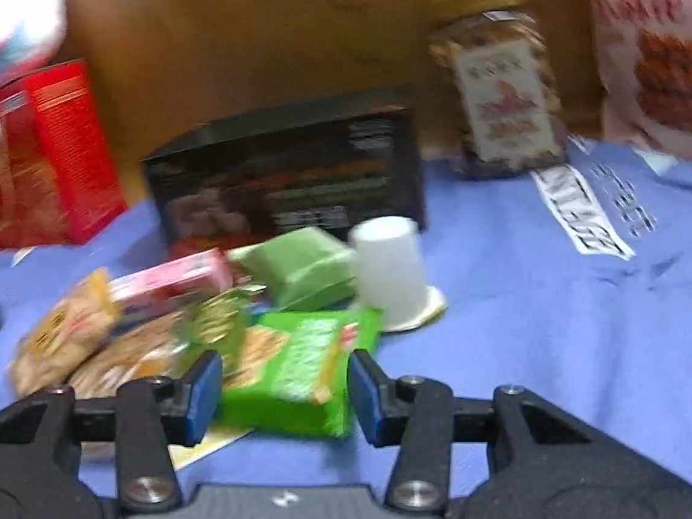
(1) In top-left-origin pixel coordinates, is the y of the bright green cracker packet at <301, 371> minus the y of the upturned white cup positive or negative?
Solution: Positive
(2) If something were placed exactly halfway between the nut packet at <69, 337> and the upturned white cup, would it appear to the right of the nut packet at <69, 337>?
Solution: Yes
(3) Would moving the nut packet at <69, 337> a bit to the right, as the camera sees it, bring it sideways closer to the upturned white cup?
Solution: Yes
